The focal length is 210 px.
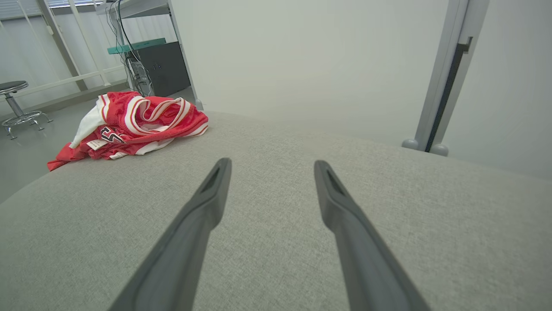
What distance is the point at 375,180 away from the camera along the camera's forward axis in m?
0.268

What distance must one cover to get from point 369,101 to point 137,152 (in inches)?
23.01

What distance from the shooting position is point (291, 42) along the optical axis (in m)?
0.660

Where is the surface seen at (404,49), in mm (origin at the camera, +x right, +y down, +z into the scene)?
(310, -248, 497)

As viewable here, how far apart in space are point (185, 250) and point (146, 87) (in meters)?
2.321

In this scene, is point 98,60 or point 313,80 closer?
point 313,80

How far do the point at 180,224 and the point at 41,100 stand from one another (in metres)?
3.362

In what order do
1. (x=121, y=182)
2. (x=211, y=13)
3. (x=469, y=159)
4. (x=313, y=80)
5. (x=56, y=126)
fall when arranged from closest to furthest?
(x=121, y=182) < (x=469, y=159) < (x=313, y=80) < (x=211, y=13) < (x=56, y=126)

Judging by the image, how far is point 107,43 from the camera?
8.122 feet

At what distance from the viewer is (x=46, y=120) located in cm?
202.8

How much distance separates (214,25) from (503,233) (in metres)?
0.954

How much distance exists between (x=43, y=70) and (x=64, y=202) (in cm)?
302.0

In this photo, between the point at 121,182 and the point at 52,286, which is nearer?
the point at 52,286

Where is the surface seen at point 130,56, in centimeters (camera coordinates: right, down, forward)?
(-124.9, -83.2, 179.4)

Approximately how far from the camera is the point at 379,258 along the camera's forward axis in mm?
60

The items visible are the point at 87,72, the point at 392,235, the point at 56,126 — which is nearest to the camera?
the point at 392,235

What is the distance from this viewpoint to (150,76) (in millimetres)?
1881

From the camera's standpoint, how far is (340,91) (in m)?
0.639

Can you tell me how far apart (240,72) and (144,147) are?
0.567m

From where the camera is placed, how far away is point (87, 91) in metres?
2.468

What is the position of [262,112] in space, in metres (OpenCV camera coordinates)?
(-0.052, -0.168, 0.878)

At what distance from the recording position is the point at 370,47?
1.765 feet
